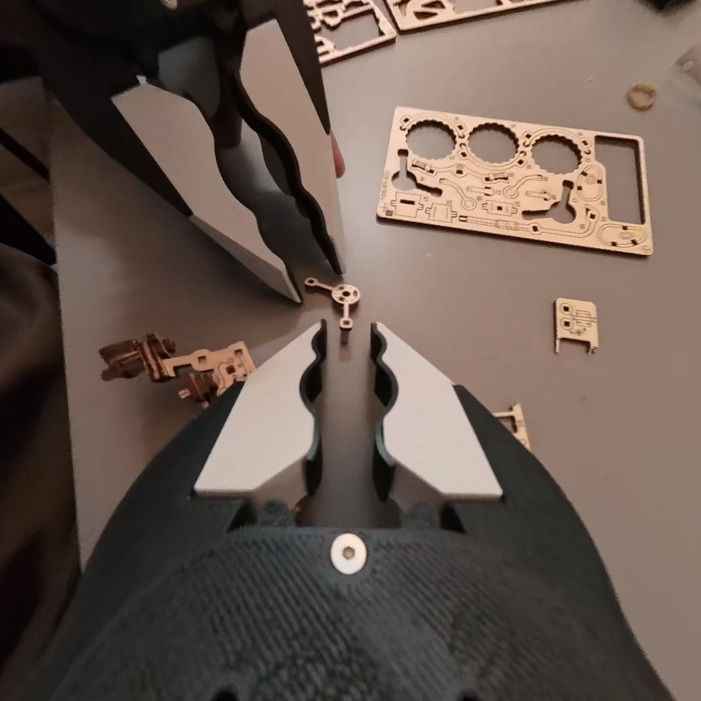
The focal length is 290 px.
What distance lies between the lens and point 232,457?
7.0cm

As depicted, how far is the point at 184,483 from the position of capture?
6.4 centimetres

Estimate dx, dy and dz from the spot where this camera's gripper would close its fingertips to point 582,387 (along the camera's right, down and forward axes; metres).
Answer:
(0.124, 0.034, 0.004)

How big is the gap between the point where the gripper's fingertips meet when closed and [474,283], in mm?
79

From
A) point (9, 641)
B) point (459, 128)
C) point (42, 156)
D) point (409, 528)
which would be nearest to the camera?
point (409, 528)

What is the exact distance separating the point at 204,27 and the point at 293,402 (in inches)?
5.67

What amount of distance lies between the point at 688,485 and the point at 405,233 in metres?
0.194

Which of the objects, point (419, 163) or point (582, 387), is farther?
point (419, 163)

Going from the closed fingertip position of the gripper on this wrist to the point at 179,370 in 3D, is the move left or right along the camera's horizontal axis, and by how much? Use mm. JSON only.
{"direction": "left", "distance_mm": 92}

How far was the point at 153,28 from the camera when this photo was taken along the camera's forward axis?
0.098 metres

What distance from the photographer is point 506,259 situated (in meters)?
0.177

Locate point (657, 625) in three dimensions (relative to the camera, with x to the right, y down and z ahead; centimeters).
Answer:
(13.5, 12.1, 12.9)

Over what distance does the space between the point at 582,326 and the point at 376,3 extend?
295mm

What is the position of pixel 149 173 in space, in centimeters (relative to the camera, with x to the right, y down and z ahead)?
(-7.6, -6.7, 11.1)

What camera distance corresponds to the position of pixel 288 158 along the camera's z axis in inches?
5.26

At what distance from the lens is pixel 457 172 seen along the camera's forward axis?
7.50 inches

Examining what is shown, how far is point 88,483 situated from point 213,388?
3.26 inches

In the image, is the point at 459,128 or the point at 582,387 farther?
the point at 459,128

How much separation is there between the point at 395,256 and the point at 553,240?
96 mm

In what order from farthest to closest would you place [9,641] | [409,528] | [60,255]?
[60,255]
[9,641]
[409,528]

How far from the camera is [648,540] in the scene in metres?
0.138

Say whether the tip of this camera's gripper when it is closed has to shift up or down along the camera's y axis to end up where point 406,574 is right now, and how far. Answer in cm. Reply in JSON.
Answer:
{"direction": "down", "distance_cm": 5.1}

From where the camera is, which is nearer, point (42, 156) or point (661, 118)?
point (661, 118)

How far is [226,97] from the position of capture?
0.143 meters

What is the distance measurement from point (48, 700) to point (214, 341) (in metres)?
0.139

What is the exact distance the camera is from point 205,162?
0.117 metres

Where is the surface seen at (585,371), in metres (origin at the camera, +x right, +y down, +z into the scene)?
(0.127, 0.011, 0.159)
